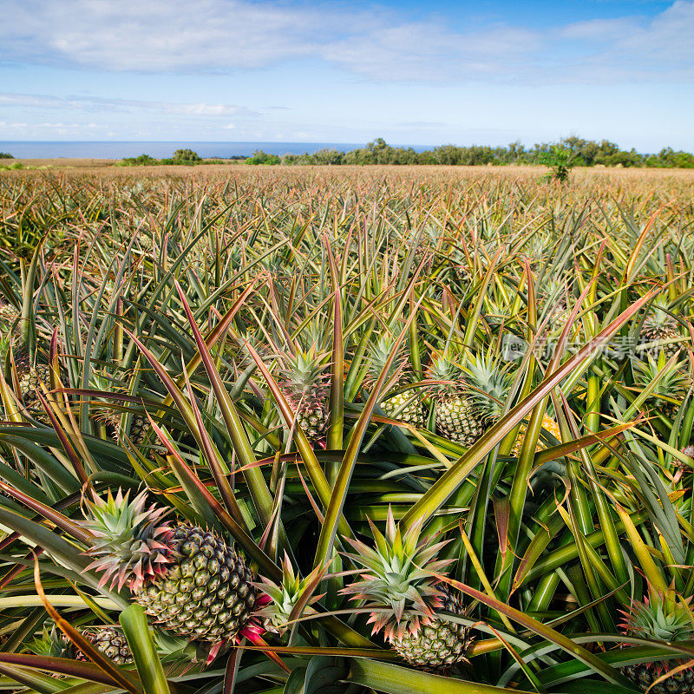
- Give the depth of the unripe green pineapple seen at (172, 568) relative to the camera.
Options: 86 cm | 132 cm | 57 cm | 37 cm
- 57 cm
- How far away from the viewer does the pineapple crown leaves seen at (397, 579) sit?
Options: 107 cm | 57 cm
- 57 cm
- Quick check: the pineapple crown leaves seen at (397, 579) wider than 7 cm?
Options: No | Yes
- Yes
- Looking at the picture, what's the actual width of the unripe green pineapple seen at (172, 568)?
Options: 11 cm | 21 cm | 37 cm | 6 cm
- 11 cm
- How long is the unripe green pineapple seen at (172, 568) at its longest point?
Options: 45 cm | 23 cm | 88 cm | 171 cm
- 23 cm
